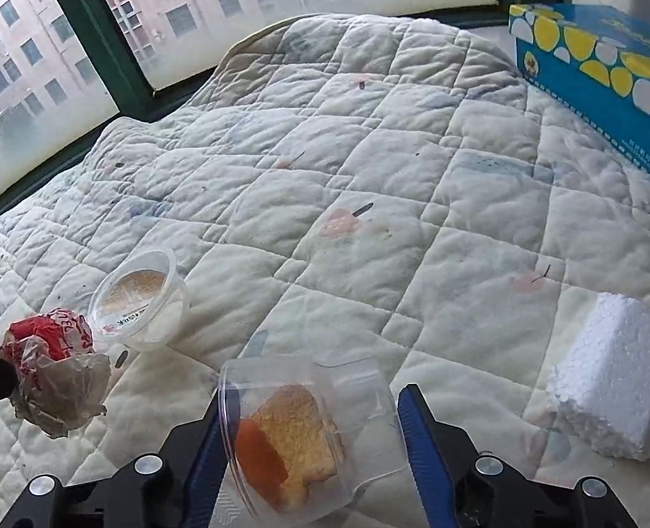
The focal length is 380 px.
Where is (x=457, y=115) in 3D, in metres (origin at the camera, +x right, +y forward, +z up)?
(0.107, 0.278, 0.123)

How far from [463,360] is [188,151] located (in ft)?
1.033

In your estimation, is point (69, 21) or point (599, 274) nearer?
point (599, 274)

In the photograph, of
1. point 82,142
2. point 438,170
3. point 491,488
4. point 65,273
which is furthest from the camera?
point 82,142

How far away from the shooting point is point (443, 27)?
1.135 ft

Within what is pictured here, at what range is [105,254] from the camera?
28.1 cm

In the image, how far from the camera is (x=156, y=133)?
0.395 meters

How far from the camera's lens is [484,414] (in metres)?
0.141

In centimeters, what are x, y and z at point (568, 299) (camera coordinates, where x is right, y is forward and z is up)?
(12.4, 16.2, -1.5)

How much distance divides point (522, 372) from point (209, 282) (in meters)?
0.183

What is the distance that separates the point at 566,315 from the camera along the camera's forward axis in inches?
6.19

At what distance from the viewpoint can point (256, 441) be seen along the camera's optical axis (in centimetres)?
11.9

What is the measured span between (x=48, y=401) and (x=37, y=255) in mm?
291

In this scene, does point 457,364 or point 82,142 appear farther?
point 82,142

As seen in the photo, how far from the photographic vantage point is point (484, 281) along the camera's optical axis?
18.1cm

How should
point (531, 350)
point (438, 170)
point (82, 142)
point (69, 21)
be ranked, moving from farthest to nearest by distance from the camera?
point (82, 142)
point (69, 21)
point (438, 170)
point (531, 350)

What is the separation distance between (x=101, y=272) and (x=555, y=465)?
326 millimetres

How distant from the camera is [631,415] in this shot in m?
0.098

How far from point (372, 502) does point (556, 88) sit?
1.145 ft

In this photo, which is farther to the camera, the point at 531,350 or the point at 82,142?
the point at 82,142

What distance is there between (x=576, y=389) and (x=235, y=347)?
165 mm

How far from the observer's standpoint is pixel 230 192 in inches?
11.14

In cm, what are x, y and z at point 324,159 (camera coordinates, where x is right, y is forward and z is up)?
(-0.1, 27.9, 8.0)
